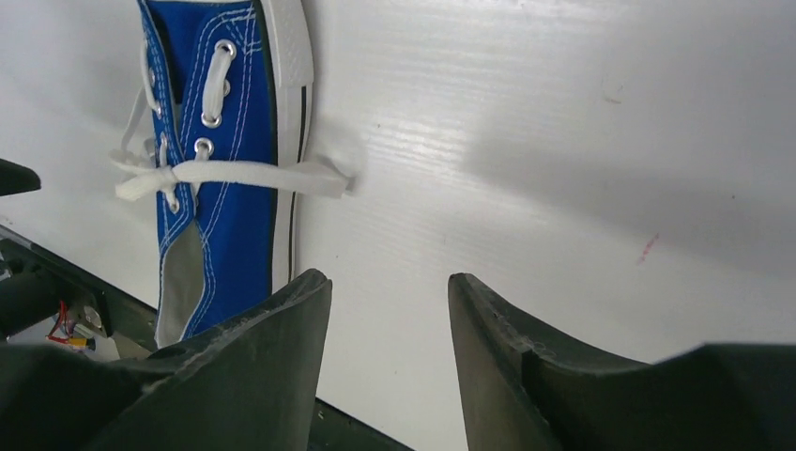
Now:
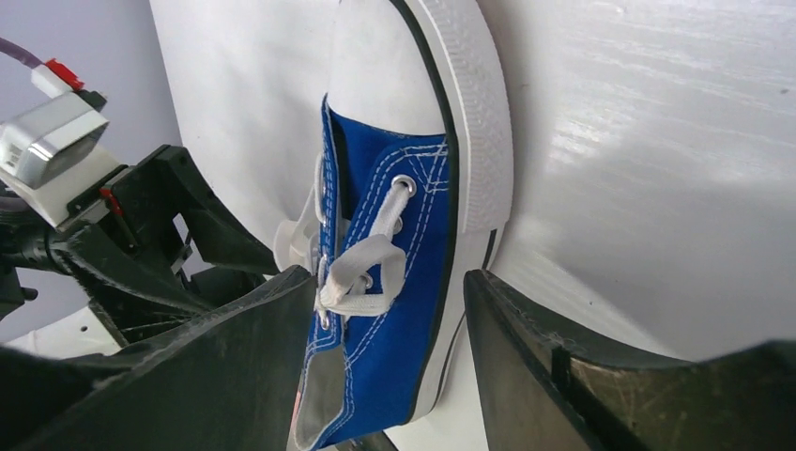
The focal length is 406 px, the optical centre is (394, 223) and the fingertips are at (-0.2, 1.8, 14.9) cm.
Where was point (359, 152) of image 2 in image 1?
[181, 30]
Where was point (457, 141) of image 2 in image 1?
[261, 5]
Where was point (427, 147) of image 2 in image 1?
[239, 11]
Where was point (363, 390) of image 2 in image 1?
[222, 257]
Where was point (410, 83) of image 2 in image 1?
out of view
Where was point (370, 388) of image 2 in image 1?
[228, 254]
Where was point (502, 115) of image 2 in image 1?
out of view
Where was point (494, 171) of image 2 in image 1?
[294, 32]
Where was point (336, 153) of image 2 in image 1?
[159, 37]
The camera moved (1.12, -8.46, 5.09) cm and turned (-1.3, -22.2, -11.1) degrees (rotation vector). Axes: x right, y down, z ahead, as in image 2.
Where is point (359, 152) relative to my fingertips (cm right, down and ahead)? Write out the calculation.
In image 1: (181, 30)
Lens distortion: small
Corrected for the turn = (181, 30) rotated by (1.3, 22.2, 11.1) degrees = (390, 18)
Parallax in y = 18 − 152 = -134 px
Pixels from centre = 18 − 223 = -205 px
Depth = (focal length × move down − pixels from centre × move ahead) ÷ parallax = (406 × (-8.46) − (-205) × 5.09) ÷ (-134) = (-3434.76 − (-1043.45)) ÷ (-134) = -2391.31 ÷ (-134) = 17.8 cm
Right of the camera = (x − centre x) × depth ÷ focal length = (359 − 394) × 17.8 ÷ 406 = -1.5 cm
Down from the camera = (y − centre y) × depth ÷ focal length = (152 − 223) × 17.8 ÷ 406 = -3.1 cm
Offset = (right, down, depth) − fingertips = (-1.5, -3.1, 17.8) − (-0.2, 1.8, 14.9) = (-1.3, -4.9, 2.9) cm
Would closing now pinch that exact spot? no
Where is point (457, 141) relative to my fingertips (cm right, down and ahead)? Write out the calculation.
In image 1: (261, 5)
Lens distortion: small
Corrected for the turn = (261, 5) rotated by (1.3, 22.2, 11.1) degrees = (465, -7)
Parallax in y = -7 − 141 = -148 px
Pixels from centre = -7 − 223 = -230 px
Depth = (focal length × move down − pixels from centre × move ahead) ÷ parallax = (406 × (-8.46) − (-230) × 5.09) ÷ (-148) = (-3434.76 − (-1170.7)) ÷ (-148) = -2264.06 ÷ (-148) = 15.3 cm
Right of the camera = (x − centre x) × depth ÷ focal length = (457 − 394) × 15.3 ÷ 406 = 2.4 cm
Down from the camera = (y − centre y) × depth ÷ focal length = (141 − 223) × 15.3 ÷ 406 = -3.1 cm
Offset = (right, down, depth) − fingertips = (2.4, -3.1, 15.3) − (-0.2, 1.8, 14.9) = (2.6, -4.9, 0.4) cm
Would closing now pinch that exact spot? no
